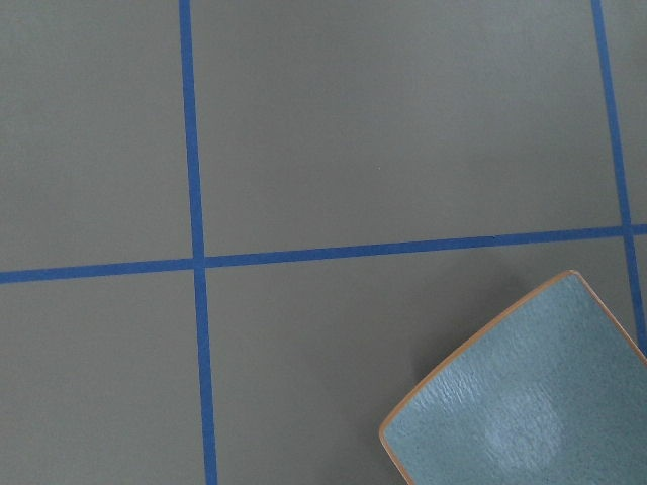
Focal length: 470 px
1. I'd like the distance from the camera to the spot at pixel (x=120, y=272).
40.6 centimetres
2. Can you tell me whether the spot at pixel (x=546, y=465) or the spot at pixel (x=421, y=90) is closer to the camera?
the spot at pixel (x=546, y=465)
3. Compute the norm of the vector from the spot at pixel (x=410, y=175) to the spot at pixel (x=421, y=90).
8.3 centimetres
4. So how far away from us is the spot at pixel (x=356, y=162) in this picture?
43.3 centimetres
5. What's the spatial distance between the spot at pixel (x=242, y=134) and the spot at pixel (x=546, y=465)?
38.2 centimetres
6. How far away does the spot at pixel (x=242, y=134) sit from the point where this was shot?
42.6 centimetres
